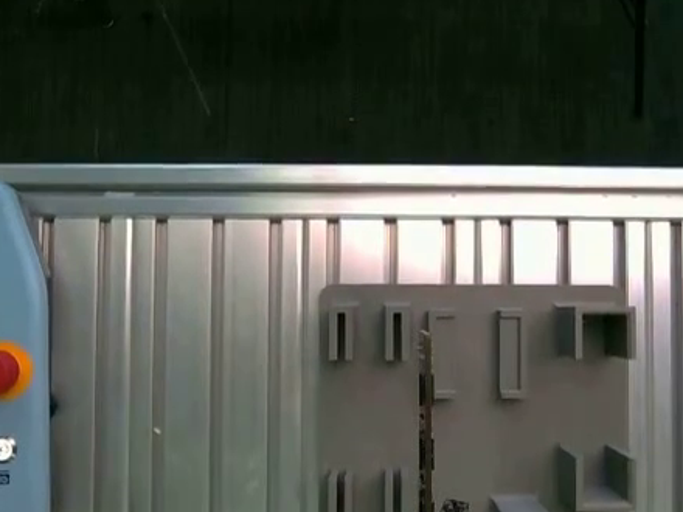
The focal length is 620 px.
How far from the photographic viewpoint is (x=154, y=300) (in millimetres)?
431

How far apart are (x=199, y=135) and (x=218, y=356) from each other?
91.2cm

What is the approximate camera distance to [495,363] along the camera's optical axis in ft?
1.327

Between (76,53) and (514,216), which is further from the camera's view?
(76,53)

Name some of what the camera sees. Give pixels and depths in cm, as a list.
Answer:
- grey slotted fixture plate (526, 433): 39.9 cm

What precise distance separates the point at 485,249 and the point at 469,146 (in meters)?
0.840

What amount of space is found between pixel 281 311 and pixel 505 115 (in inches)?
36.64

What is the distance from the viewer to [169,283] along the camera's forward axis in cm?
43.1

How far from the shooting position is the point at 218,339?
0.425 metres

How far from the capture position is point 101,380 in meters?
0.428

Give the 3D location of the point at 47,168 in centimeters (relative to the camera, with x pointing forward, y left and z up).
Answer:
(44.1, 20.2, 6.0)

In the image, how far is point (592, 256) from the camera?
41.4 cm

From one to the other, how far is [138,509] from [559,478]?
28.5 centimetres

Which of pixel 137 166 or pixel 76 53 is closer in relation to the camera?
pixel 137 166

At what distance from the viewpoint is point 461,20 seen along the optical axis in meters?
1.245

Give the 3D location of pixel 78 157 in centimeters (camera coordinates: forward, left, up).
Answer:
(127.8, 52.5, 19.6)

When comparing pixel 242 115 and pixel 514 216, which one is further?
pixel 242 115

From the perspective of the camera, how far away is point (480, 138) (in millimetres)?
1217
